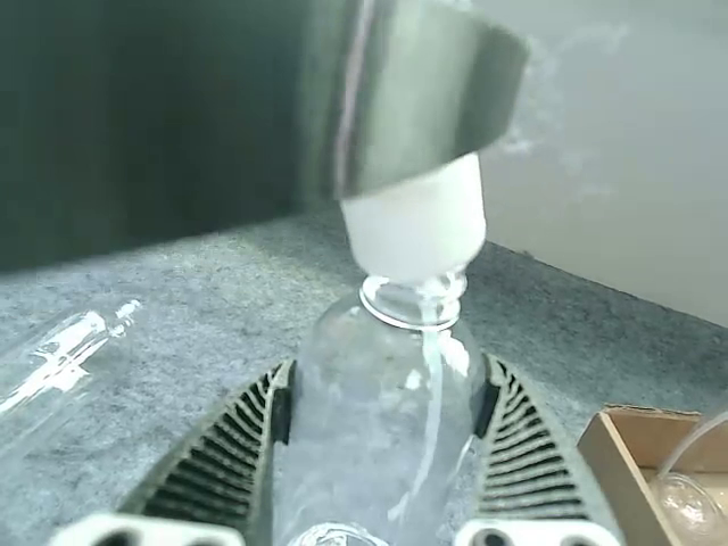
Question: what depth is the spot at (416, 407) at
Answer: That's 0.108 metres.

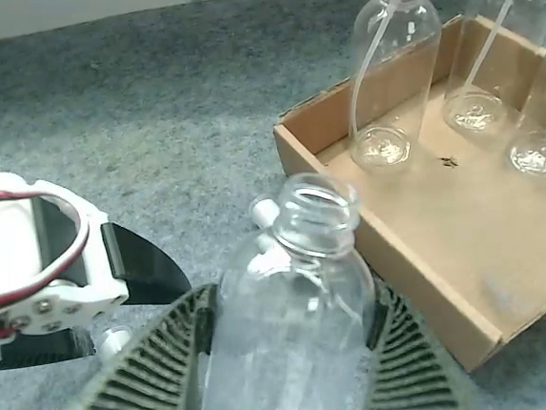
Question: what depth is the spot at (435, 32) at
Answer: That's 0.197 metres.

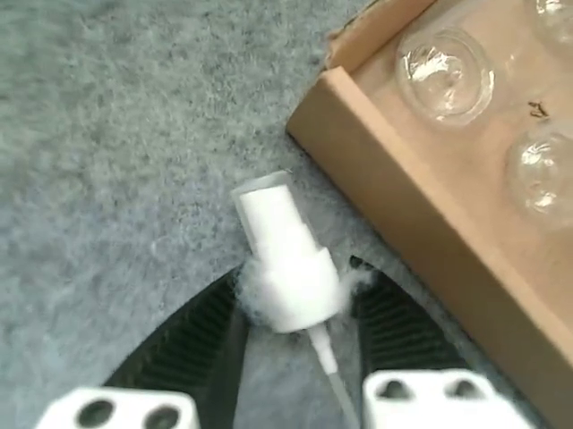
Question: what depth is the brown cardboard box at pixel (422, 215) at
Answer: That's 0.099 metres.

